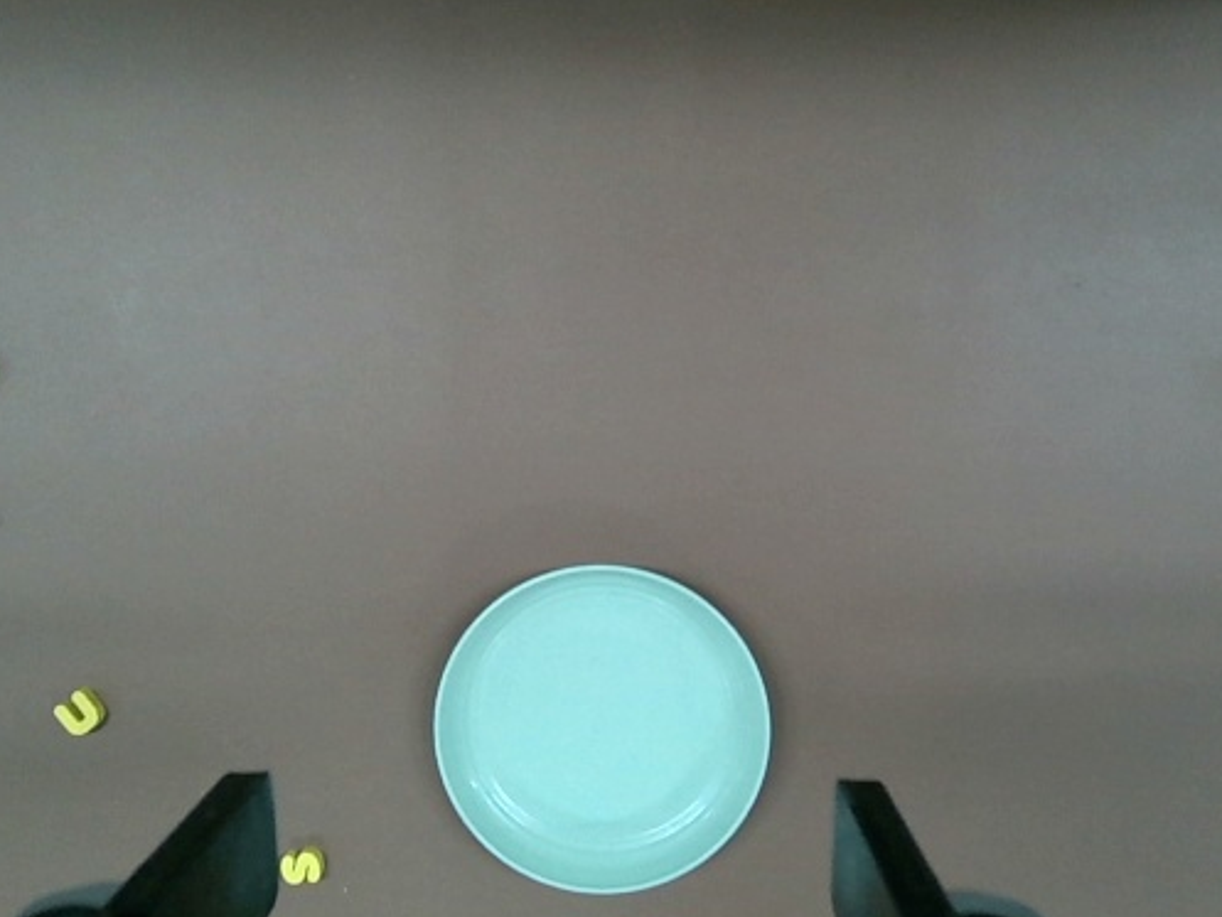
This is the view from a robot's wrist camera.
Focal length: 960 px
Side to side, the width of the blue plate at (601,709) is about 197 millimetres.
The distance from the camera to the blue plate at (601,709) is 578 millimetres.
